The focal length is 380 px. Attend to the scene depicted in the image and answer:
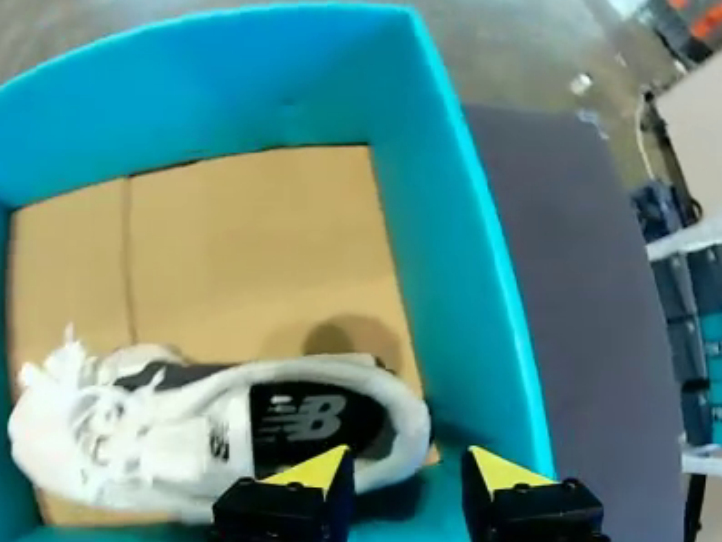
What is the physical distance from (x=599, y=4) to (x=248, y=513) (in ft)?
11.634

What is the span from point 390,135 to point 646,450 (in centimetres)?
41.1

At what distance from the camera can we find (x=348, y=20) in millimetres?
197

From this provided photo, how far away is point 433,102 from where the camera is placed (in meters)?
0.192

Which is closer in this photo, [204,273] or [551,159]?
[204,273]

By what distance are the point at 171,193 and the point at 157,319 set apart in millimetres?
100

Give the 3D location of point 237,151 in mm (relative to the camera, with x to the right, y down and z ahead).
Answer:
(-102, -98, 293)

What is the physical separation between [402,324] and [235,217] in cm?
15.3

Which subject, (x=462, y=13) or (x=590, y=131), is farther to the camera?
(x=462, y=13)

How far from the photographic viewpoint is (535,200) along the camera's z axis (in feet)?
1.137

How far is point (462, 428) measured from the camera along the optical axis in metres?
0.214

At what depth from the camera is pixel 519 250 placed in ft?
1.075

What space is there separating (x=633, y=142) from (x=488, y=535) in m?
2.208

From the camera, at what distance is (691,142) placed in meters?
1.391

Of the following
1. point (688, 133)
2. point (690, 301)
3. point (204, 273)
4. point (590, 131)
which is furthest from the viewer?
point (688, 133)

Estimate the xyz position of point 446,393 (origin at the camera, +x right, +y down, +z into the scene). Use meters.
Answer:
(0.054, 0.079, 0.233)

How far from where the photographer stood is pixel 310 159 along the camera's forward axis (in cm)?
30.6

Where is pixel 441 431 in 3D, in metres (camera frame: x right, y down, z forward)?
(0.055, 0.113, 0.248)

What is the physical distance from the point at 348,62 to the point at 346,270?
0.493ft

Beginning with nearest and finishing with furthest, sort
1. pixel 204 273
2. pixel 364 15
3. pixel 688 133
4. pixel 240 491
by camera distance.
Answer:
1. pixel 240 491
2. pixel 364 15
3. pixel 204 273
4. pixel 688 133

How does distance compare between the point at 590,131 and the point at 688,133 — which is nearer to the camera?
the point at 590,131

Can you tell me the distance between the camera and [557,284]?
12.83 inches

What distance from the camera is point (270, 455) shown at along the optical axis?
0.640 feet
